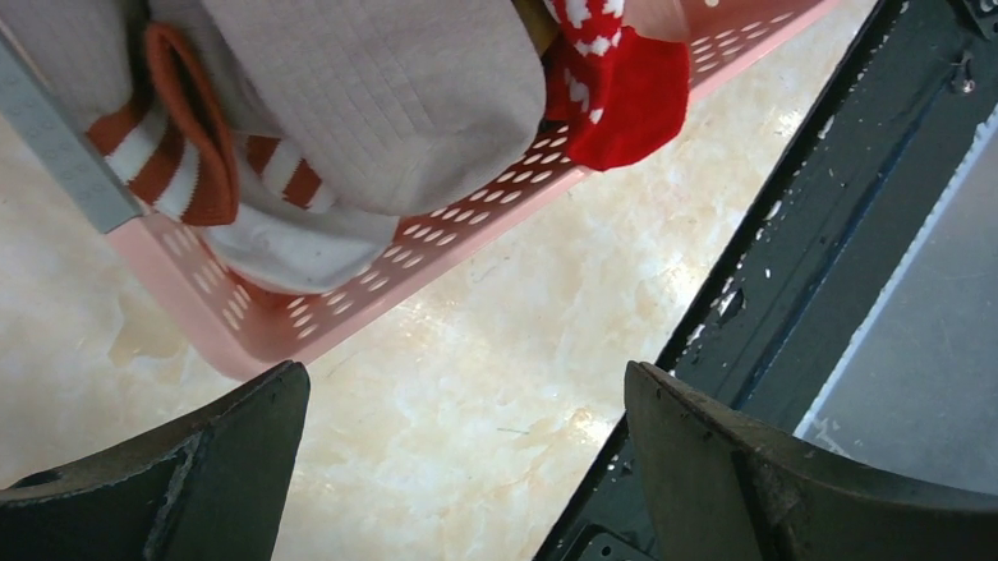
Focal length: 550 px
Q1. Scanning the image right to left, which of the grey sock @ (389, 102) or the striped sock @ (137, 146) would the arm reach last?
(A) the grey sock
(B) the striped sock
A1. B

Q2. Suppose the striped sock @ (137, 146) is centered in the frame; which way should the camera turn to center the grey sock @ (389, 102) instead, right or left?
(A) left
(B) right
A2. B

